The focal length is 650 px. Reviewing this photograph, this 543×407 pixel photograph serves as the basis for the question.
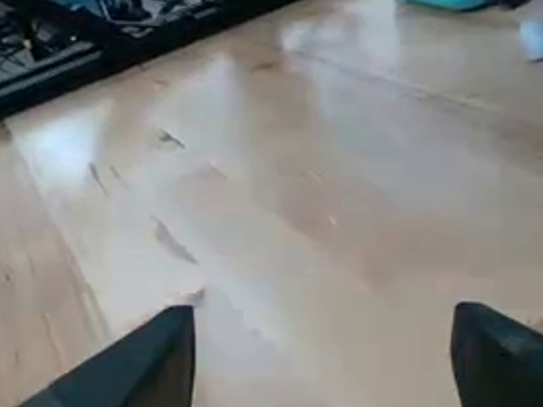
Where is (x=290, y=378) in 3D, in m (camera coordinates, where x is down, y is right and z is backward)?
(0.053, 0.006, -0.197)

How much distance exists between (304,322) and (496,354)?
0.135 m

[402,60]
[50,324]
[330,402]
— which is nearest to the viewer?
[330,402]

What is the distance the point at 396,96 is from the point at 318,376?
0.224 meters

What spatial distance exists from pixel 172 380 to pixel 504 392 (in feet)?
0.146

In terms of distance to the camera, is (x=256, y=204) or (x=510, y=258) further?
(x=256, y=204)

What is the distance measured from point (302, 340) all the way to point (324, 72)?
0.276 meters

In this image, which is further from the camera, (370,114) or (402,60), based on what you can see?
(402,60)

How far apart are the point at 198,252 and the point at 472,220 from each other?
115 millimetres

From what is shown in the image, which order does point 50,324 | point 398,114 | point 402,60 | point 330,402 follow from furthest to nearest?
point 402,60, point 398,114, point 50,324, point 330,402

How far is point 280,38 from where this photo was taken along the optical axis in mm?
552

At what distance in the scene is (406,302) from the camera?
214mm

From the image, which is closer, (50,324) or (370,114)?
(50,324)

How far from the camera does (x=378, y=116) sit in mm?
359

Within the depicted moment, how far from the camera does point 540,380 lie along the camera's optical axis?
7.8 cm

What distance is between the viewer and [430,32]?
0.466 meters

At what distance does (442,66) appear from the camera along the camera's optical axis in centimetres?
40.2

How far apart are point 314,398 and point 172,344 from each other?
0.113m

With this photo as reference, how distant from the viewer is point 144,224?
0.321m

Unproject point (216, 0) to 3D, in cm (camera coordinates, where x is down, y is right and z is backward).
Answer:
(-20.0, -5.4, -64.8)

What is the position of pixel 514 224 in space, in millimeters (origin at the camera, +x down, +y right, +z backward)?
(8, 89, -237)

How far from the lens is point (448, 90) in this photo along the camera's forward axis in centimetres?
36.7

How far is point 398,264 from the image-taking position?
235 mm
